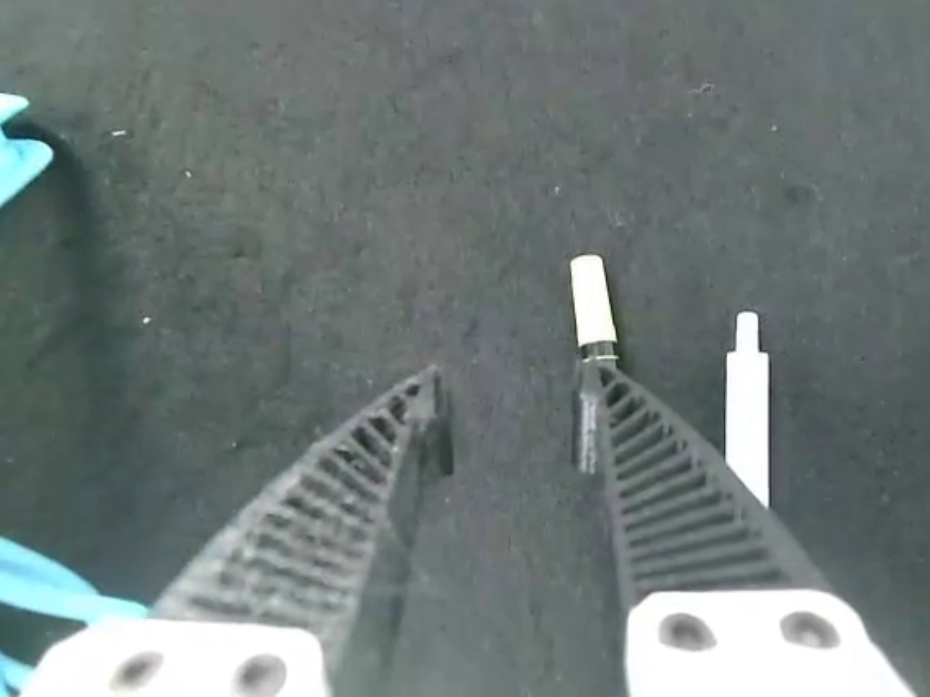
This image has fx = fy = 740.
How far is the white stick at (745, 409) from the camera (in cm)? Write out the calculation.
True span ≈ 1.0 cm
Edge pixels: (726, 409), (767, 409)
Span in pixels = 767 - 726 = 41 px
Depth = focal length × true span / span in pixels = 740 × 1.0 / 41 = 18.0 cm
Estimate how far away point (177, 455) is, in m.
0.200
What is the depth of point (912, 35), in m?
0.237
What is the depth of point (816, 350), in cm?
20.7
